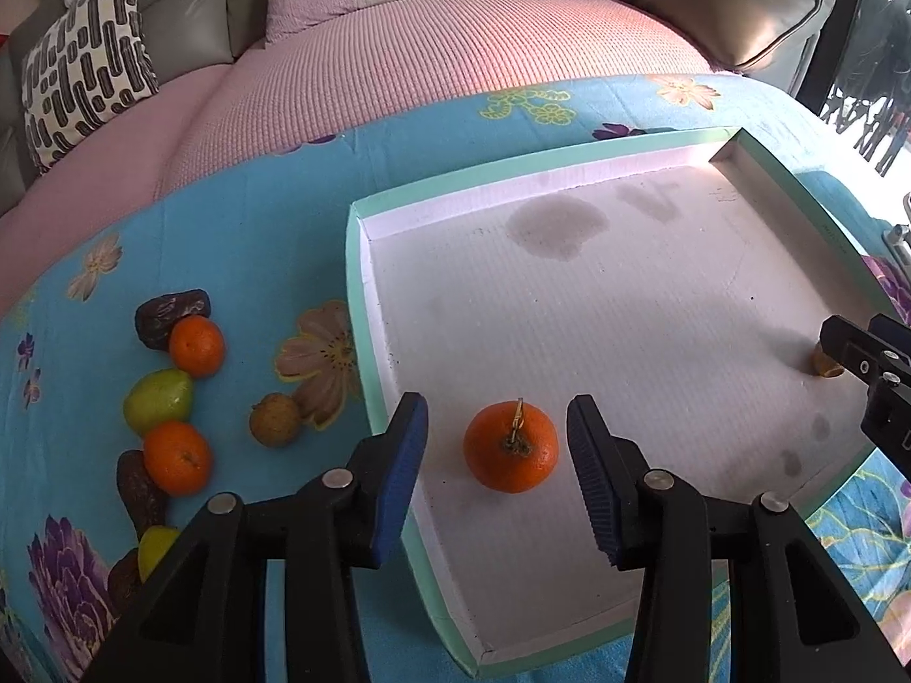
| distance the orange at (510, 442) to the small brown round fruit at (274, 422) | 10.8 cm |
| farther one between the blue floral cloth at (256, 234) and the small brown round fruit at (274, 422) | the blue floral cloth |
| the orange at (510, 442) aperture needed | 3.5 cm |
